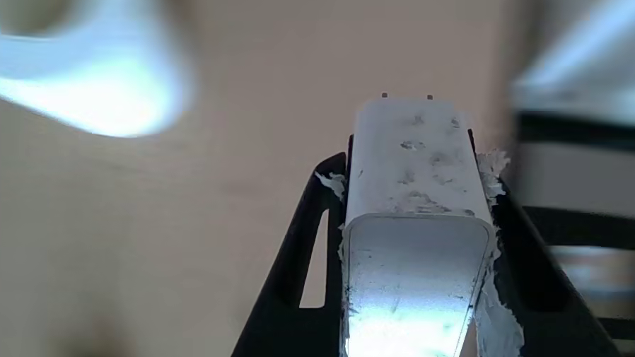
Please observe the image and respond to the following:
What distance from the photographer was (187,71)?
31.0 centimetres

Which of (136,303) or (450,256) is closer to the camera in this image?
(450,256)

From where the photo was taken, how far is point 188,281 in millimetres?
296

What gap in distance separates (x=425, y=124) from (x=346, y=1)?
0.241 metres

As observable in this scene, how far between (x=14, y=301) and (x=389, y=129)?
0.283 m

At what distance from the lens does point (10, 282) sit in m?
0.292

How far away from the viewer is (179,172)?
0.302m

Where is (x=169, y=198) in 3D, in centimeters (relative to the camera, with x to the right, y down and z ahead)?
(-9.2, 1.3, 30.0)

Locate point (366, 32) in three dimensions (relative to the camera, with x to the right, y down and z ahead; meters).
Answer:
(0.035, -0.100, 0.318)

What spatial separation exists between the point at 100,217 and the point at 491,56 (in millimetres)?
284

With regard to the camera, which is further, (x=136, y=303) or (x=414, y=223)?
(x=136, y=303)

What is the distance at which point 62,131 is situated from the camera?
298 millimetres

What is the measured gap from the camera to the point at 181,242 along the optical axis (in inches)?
11.73

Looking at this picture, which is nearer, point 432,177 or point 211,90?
point 432,177

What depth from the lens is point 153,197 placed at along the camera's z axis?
0.984ft

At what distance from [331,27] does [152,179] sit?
15.4 cm

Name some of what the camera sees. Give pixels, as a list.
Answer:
- adapter (414,269)

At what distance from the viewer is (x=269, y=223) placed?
0.989ft
